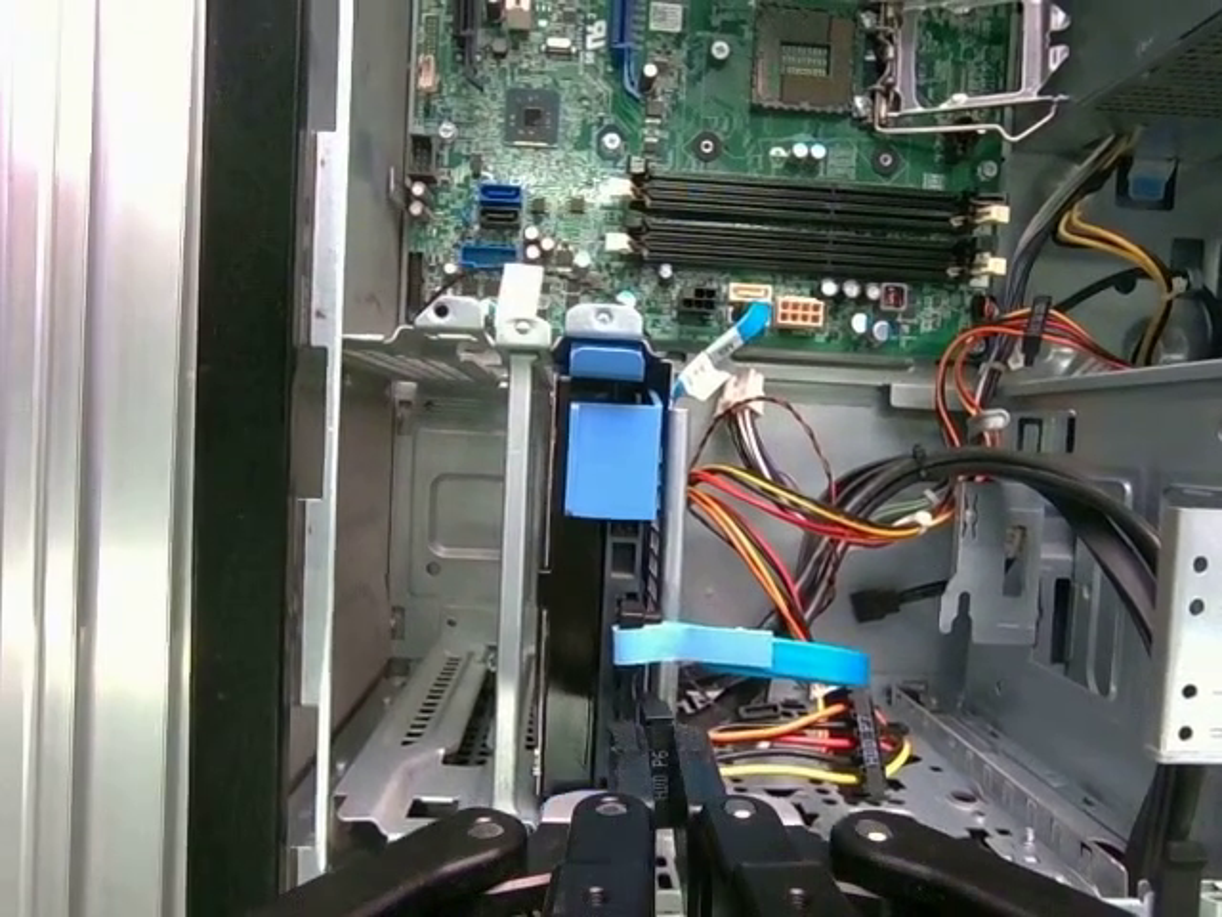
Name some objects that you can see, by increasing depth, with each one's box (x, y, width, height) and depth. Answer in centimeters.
silver metal bracket: [414, 294, 77, 42], 16.7 cm
silver metal bracket: [565, 304, 78, 36], 16.7 cm
silver metal bracket: [493, 317, 59, 35], 16.9 cm
silver metal bracket: [1149, 489, 73, 275], 17.5 cm
silver metal bracket: [334, 630, 159, 211], 20.8 cm
silver metal bracket: [888, 690, 239, 206], 20.9 cm
silver metal bracket: [939, 481, 105, 165], 27.7 cm
silver metal bracket: [863, 0, 206, 143], 30.2 cm
green motherboard: [407, 0, 605, 357], 30.5 cm

